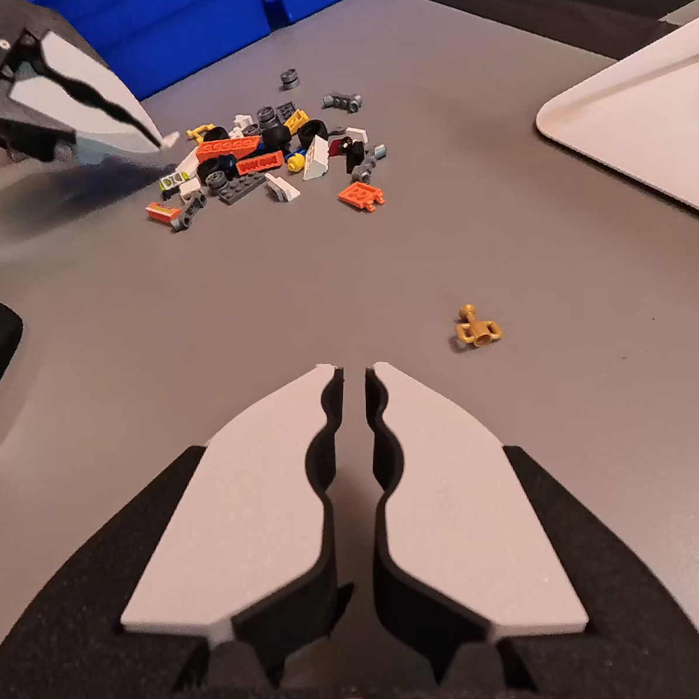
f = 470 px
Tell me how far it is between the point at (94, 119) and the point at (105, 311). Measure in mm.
152
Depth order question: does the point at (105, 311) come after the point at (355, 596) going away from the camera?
Yep
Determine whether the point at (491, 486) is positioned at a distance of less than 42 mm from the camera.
Nope
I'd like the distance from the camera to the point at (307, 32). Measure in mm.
517
